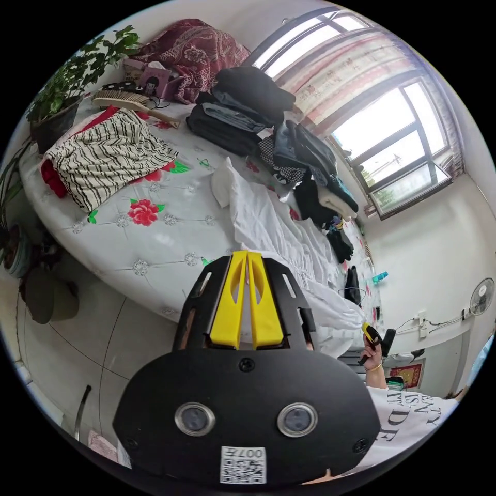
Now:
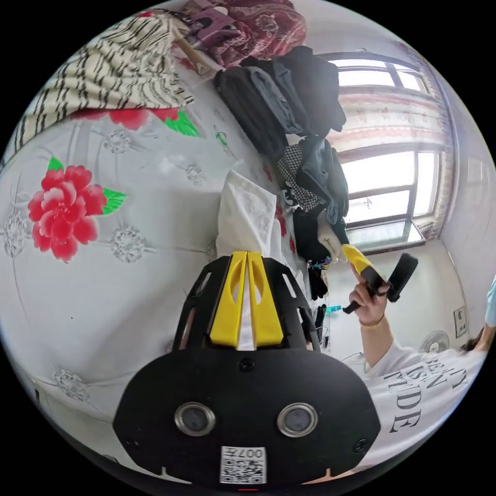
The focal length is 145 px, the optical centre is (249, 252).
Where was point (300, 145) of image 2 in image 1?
[272, 135]
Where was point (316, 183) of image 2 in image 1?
[290, 159]
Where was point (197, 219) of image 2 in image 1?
[198, 207]
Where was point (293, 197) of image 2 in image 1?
[284, 177]
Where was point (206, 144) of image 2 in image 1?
[196, 171]
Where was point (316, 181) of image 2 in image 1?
[289, 157]
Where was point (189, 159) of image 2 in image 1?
[188, 183]
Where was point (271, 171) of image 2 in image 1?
[258, 165]
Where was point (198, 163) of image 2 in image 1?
[193, 183]
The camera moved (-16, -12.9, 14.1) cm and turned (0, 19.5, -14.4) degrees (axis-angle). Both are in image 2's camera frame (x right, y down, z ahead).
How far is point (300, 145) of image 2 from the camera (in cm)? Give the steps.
In image 1: (272, 135)
Lens distortion: too large to triangulate
Estimated depth ≈ 45.7 cm
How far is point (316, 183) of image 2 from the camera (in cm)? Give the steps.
In image 1: (290, 159)
Lens distortion: too large to triangulate
Estimated depth ≈ 45.2 cm
